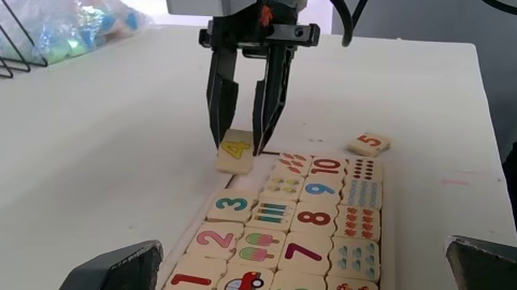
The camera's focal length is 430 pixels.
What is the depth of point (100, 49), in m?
0.686
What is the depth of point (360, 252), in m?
0.252
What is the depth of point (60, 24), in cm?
62.6
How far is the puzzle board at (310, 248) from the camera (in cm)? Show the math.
Physical size ≈ 12.9 cm
Edge pixels: (187, 227), (394, 263)
Size in pixels = √((394 − 187)² + (263 − 227)²) = 210 px
Distance from the camera = focal length × physical size ÷ size in pixels = 430 × 12.9 ÷ 210 = 26.4 cm
